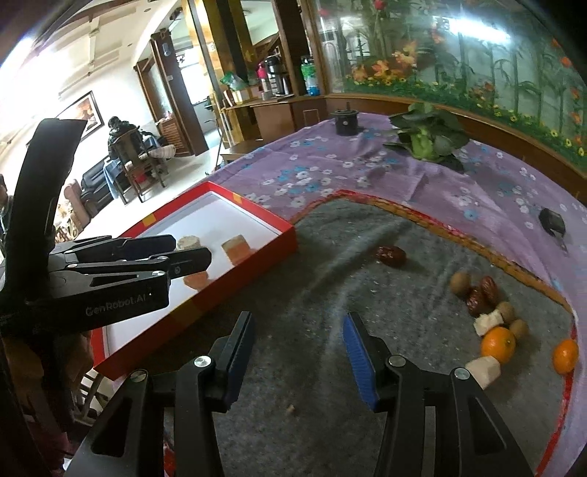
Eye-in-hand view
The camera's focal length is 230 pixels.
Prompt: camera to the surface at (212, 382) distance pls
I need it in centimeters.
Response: 6.5 cm

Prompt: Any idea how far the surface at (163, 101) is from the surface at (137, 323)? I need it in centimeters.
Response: 466.7 cm

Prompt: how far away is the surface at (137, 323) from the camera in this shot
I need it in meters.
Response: 0.200 m

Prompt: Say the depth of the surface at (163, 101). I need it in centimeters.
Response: 288.8 cm

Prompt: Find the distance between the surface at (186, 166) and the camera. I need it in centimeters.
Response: 295.3 cm

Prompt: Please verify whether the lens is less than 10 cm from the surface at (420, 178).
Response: no

